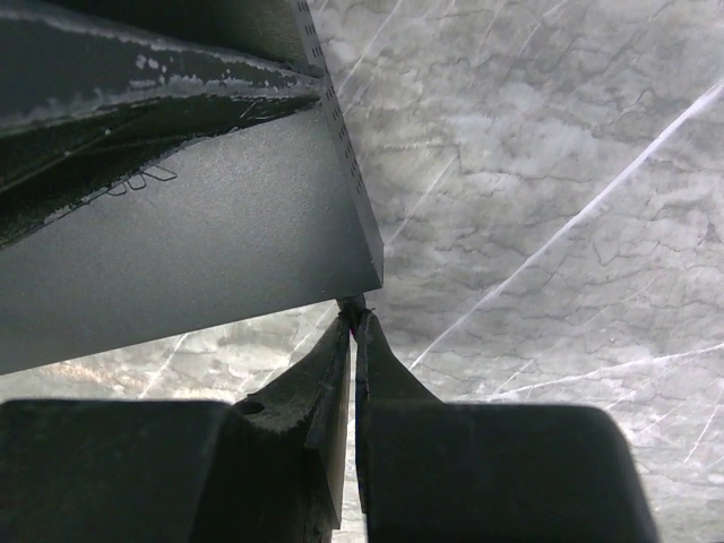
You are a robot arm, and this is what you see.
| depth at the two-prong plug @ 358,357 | Not in frame |
| closer to viewer the spot at pixel 76,363 vs the black box @ 204,249 | The black box @ 204,249 |
